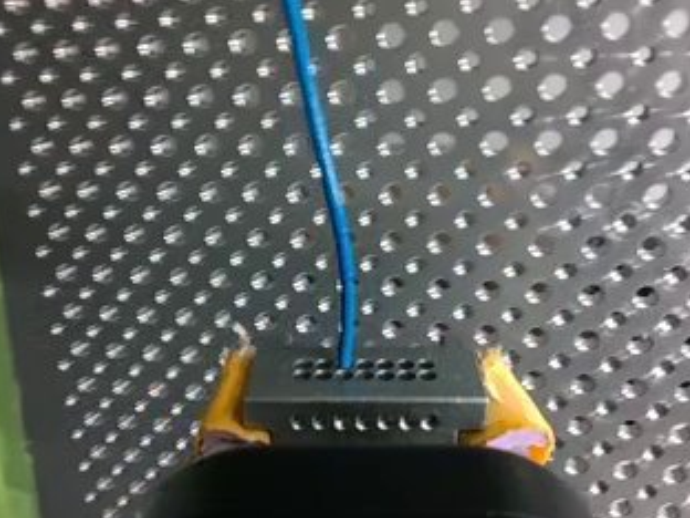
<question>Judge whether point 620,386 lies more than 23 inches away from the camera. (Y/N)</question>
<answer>N</answer>
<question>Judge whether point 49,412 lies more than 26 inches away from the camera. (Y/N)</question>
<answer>N</answer>
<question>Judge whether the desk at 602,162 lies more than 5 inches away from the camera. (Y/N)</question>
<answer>Y</answer>
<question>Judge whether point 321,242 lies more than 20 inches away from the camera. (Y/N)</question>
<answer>N</answer>
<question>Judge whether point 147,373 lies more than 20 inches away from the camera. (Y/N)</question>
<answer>N</answer>
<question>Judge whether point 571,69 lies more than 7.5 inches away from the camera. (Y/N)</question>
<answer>Y</answer>
